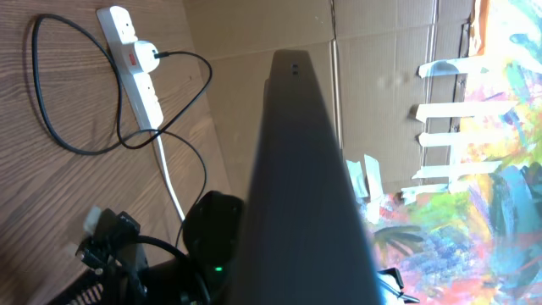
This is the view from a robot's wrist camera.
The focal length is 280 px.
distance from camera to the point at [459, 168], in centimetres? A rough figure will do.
Approximately 107 cm.
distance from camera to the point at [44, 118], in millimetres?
305 mm, roughly.
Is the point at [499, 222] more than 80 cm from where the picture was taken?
Yep.
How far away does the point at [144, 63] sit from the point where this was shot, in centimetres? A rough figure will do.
It's 45 cm away.
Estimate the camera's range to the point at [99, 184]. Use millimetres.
I'd say 384 mm.
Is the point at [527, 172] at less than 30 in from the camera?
Nope.
